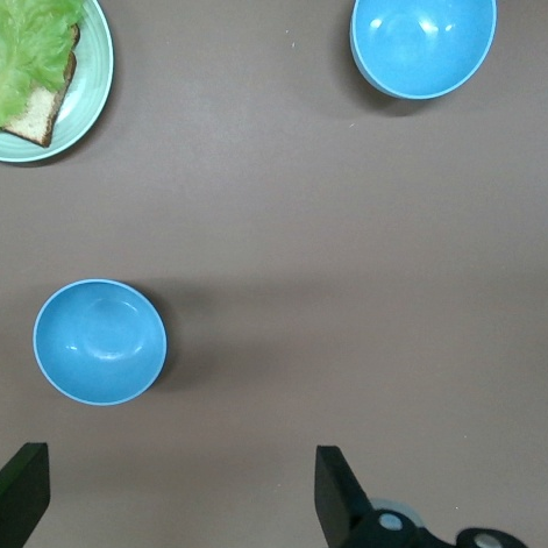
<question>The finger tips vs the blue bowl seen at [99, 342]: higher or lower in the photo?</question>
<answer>In the photo, the finger tips appear lower than the blue bowl seen at [99, 342].</answer>
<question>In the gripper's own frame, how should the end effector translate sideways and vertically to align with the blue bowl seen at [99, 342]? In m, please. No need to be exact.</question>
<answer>Move the gripper 0.12 m to the left and 0.03 m down.</answer>
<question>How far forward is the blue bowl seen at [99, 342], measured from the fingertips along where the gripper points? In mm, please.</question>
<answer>Approx. 334 mm.</answer>
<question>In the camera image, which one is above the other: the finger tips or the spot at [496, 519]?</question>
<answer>The finger tips appear above the spot at [496, 519] in the camera image.</answer>
